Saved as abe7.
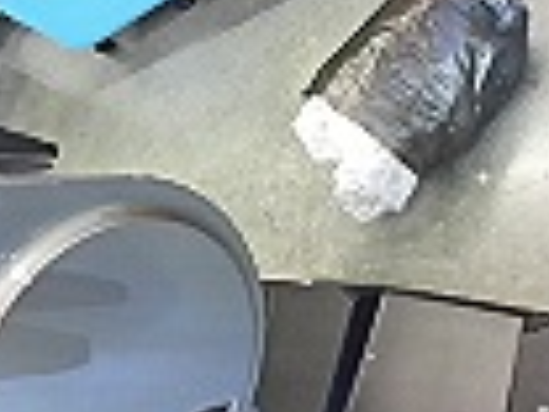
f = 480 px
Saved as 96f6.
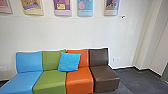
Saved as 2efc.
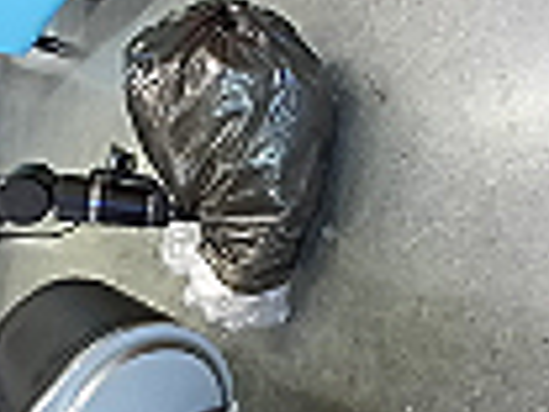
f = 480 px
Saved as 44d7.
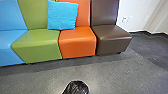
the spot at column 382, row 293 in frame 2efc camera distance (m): 0.508
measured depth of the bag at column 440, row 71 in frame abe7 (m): 0.673
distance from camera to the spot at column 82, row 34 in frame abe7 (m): 1.721
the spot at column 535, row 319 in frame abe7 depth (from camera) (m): 0.462
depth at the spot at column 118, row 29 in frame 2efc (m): 1.330
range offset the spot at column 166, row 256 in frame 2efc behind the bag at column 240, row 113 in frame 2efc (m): 0.191
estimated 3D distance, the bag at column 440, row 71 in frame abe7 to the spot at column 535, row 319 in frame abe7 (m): 0.377
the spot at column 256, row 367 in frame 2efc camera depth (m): 0.658
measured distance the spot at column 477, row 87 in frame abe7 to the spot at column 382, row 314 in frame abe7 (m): 0.378
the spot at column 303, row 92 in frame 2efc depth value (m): 0.501
